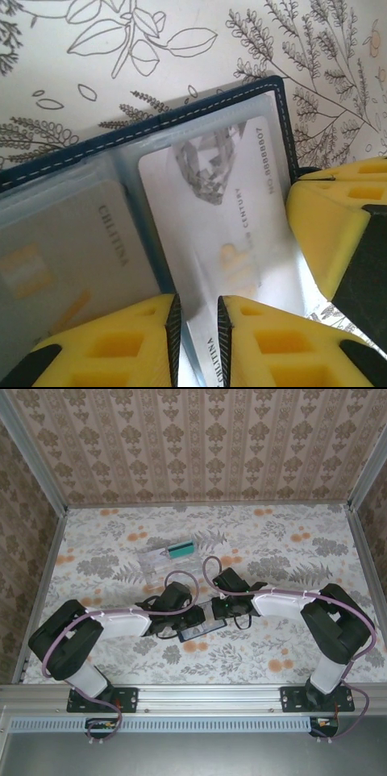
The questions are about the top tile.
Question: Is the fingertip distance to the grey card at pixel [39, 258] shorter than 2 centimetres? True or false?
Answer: False.

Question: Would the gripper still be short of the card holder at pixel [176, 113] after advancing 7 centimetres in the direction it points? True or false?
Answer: False.

